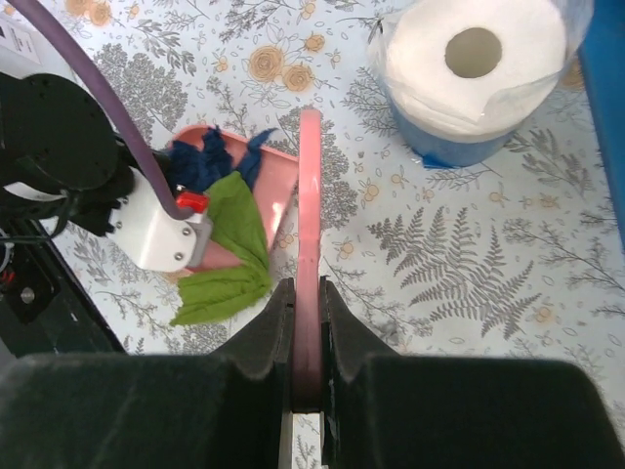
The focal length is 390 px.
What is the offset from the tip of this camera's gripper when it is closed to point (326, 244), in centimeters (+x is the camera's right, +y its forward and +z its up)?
(1.5, 22.9, 1.3)

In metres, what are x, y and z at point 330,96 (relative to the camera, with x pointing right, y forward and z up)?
(0.018, 0.383, 0.143)

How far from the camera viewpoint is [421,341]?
13.77 inches

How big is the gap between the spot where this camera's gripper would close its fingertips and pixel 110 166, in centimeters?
13.5

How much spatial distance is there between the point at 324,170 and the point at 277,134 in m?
0.06

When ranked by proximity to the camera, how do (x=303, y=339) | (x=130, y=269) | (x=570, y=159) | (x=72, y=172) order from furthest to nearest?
(x=130, y=269) → (x=570, y=159) → (x=72, y=172) → (x=303, y=339)

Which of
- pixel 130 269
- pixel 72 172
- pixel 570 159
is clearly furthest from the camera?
pixel 130 269

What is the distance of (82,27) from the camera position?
1.558 ft

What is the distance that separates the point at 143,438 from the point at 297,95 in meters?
0.40

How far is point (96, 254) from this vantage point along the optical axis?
1.486 ft

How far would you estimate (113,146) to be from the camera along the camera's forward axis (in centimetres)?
20.8

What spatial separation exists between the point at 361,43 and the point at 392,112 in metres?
0.10

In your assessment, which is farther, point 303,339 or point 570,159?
point 570,159

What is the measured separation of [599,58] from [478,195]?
144mm

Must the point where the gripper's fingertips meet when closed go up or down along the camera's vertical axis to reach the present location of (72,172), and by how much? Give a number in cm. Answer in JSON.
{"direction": "up", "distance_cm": 5.1}

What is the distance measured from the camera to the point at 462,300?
34.2cm

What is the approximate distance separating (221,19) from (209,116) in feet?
0.36

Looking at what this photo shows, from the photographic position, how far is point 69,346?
462 mm

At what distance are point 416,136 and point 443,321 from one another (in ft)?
0.54

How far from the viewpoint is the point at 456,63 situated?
0.839 feet

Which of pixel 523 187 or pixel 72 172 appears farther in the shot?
pixel 523 187

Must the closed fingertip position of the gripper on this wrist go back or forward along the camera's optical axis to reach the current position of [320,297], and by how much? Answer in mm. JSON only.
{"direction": "back", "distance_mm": 29}

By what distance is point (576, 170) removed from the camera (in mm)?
322

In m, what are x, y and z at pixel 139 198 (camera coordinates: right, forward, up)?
(-0.125, 0.274, 0.029)

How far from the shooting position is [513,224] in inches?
13.12

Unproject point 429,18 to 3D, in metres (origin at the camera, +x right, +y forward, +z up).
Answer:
(0.078, 0.256, 0.148)

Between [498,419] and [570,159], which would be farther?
[570,159]
